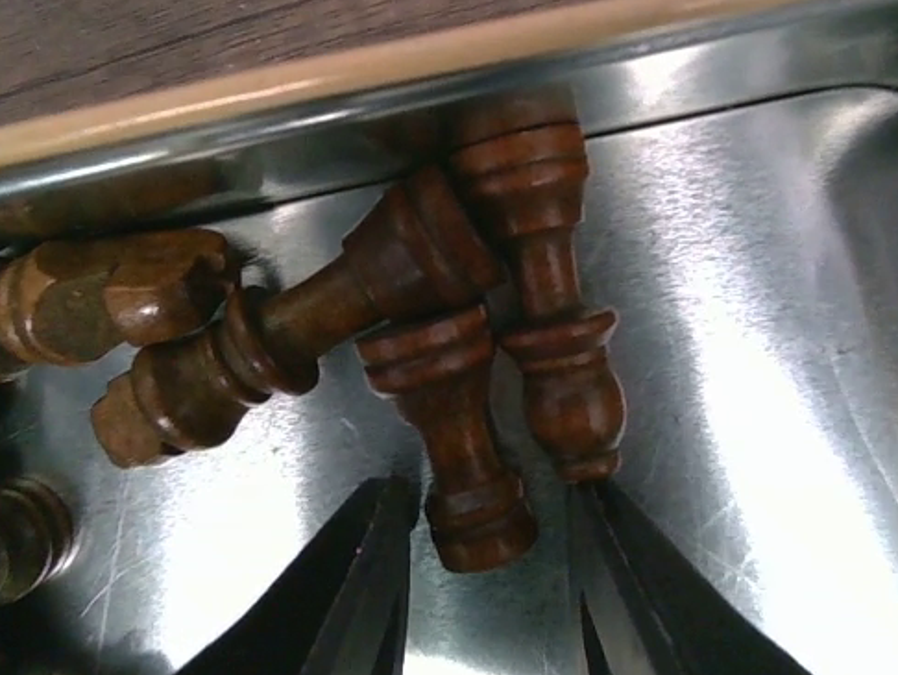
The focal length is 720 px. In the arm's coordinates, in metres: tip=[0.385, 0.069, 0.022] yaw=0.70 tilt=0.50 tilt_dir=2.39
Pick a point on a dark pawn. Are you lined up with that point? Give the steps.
Dark pawn: at (431, 365)
Going straight down, the gripper lands at: (487, 523)
Error right in the picture ≈ -0.006 m
Error up in the picture ≈ 0.021 m
Picture right, in the arm's axes = (cos(yaw), sin(yaw)) = (cos(0.70), sin(0.70)) = (0.765, 0.644)
Picture up, in the arm's axes = (-sin(yaw), cos(yaw)) = (-0.644, 0.765)
Move = error right × picture right + error up × picture up = -0.006 × (0.765, 0.644) + 0.021 × (-0.644, 0.765) = (-0.018, 0.012) m
Target = tip + move = (0.385, 0.069) + (-0.018, 0.012) = (0.367, 0.081) m
Distance to move = √((-0.018)² + 0.012²) = 0.022 m
Lined up (within 0.02 m)? 0.022 ≥ 0.02, so no
